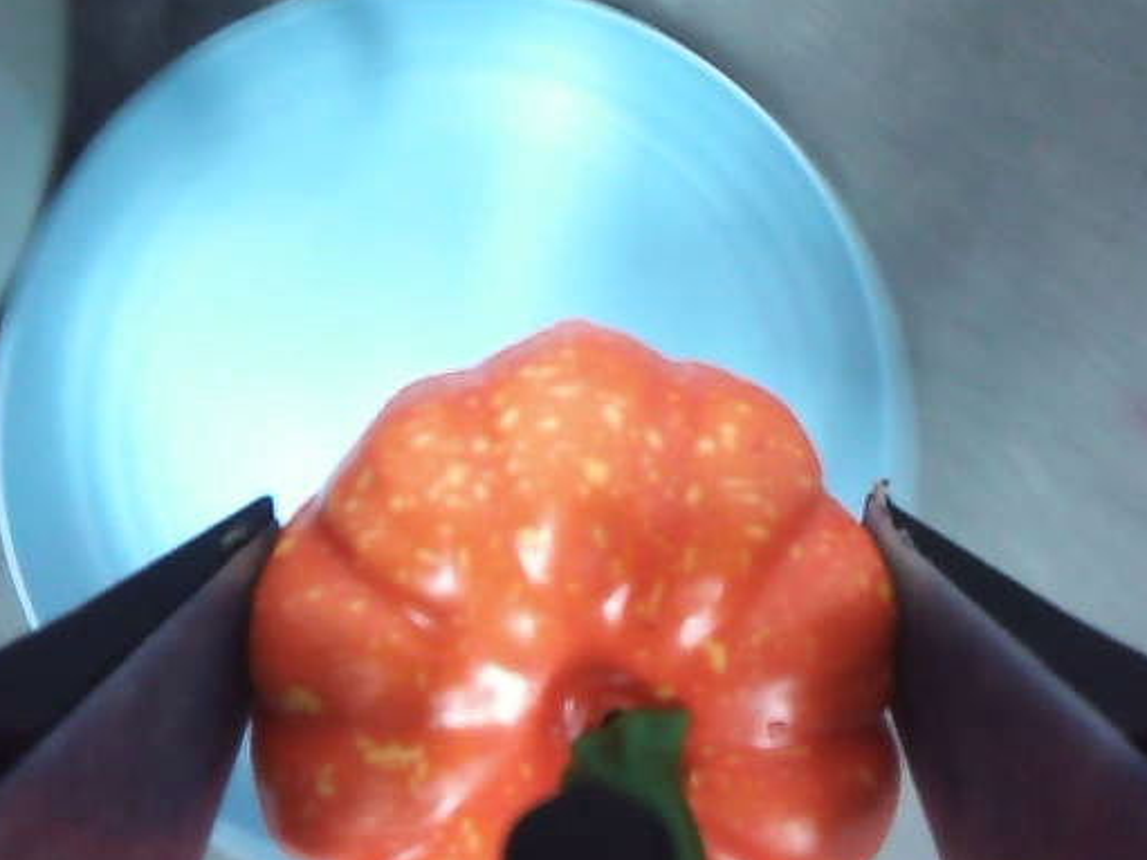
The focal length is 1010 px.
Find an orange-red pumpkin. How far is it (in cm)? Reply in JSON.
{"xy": [573, 605], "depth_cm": 9.6}
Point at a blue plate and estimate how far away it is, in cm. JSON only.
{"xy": [398, 221], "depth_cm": 25.3}
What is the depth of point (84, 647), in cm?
8.9
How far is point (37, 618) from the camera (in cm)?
22.8
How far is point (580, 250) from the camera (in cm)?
25.4
